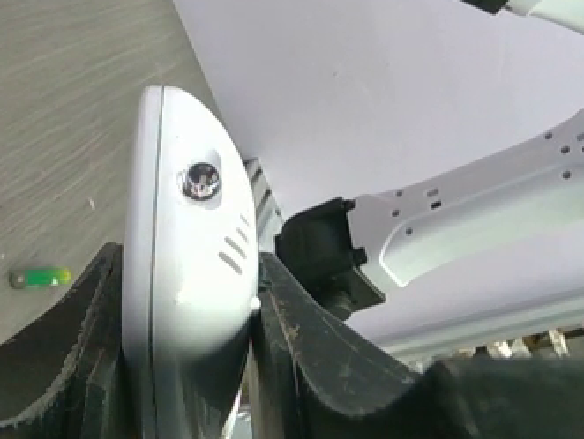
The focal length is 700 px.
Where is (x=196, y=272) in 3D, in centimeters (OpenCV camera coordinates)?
(-1.3, 0.7, 9.4)

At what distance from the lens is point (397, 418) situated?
0.044m

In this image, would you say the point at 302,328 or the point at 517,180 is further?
the point at 517,180

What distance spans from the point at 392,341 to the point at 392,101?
0.308 meters

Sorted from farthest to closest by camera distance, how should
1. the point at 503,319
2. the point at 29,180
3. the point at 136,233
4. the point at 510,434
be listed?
the point at 503,319 → the point at 29,180 → the point at 136,233 → the point at 510,434

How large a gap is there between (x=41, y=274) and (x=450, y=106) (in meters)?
0.552

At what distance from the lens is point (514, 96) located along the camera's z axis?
78.9cm

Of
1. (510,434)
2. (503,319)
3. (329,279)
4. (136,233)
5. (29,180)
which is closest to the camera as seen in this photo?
(510,434)

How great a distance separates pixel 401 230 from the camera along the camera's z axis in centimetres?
51.2

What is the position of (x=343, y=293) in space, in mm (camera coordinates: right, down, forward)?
(37, 55, 536)

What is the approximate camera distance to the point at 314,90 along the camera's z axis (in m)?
0.811

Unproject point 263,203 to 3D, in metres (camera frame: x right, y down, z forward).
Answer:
(-0.036, -0.020, 0.844)

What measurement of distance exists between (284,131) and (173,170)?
2.438 ft

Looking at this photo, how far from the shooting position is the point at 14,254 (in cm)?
37.2

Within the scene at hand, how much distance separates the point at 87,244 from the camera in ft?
1.464

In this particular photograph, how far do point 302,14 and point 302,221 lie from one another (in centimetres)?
32.4

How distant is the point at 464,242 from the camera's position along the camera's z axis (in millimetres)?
505

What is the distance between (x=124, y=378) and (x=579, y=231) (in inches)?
31.71

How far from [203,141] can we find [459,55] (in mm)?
722

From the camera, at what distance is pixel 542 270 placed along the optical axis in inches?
33.75

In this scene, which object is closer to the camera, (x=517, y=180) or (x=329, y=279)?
(x=517, y=180)

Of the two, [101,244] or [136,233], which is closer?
[136,233]

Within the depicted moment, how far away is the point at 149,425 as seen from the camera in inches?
4.01
